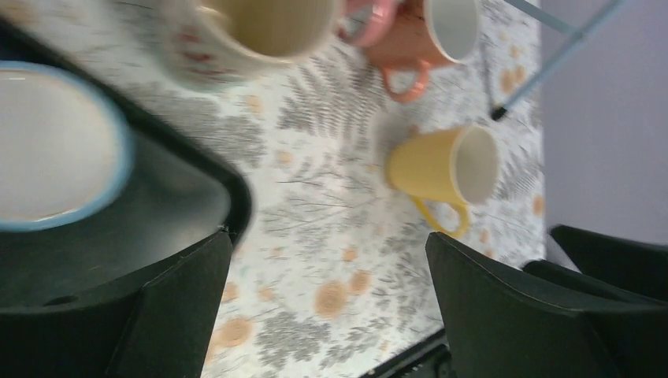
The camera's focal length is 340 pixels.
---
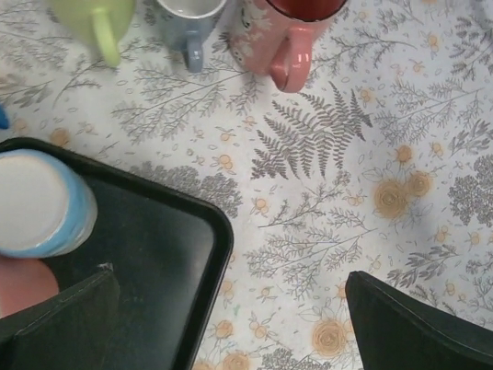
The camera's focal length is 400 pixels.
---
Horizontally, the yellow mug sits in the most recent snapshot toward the left.
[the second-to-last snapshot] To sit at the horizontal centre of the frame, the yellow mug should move left.
